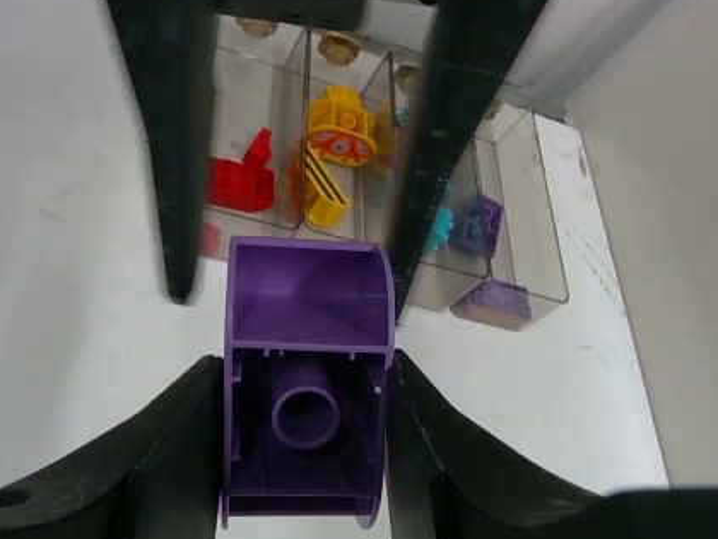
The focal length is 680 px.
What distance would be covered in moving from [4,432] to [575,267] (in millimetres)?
521

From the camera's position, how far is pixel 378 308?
0.456 feet

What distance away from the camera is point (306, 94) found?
0.565 meters

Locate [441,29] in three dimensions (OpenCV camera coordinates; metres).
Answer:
(0.016, -0.046, 0.132)

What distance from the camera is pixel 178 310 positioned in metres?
0.459

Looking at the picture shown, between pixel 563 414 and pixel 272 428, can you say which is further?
pixel 563 414

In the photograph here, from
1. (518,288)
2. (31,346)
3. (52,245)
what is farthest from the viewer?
(518,288)

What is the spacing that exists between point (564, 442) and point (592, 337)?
0.120m

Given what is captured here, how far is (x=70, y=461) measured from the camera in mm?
88

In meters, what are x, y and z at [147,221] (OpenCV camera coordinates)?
(-0.152, -0.035, 0.482)

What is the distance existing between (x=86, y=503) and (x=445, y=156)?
0.322ft

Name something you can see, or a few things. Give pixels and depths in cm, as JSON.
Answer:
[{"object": "purple lego", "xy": [306, 399], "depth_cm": 13.7}]

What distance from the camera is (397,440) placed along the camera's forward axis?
0.374 feet

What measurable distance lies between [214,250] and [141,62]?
374mm

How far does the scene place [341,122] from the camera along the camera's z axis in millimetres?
565

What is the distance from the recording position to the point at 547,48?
2.727 feet

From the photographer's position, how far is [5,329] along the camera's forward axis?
0.400 metres
